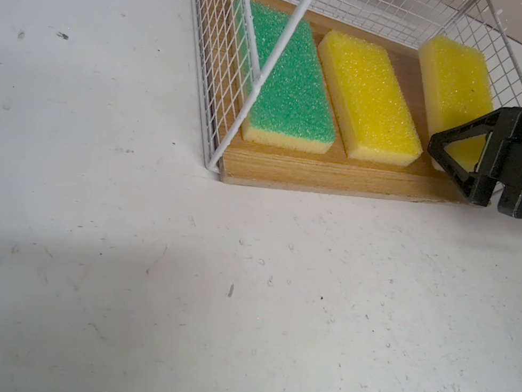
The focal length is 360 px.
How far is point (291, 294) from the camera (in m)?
0.245
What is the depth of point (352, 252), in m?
0.283
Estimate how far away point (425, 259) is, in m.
0.317
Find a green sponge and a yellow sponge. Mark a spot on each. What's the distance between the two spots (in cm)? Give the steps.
Green sponge: at (290, 119), depth ≈ 25.3 cm
Yellow sponge: at (376, 124), depth ≈ 29.6 cm
Gap across the image ≈ 7.4 cm
Depth gap = 29.6 − 25.3 = 4.3 cm
Straight-line distance = √(gap across the image² + depth gap²) = √(7.4² + 4.3²) = 8.6 cm
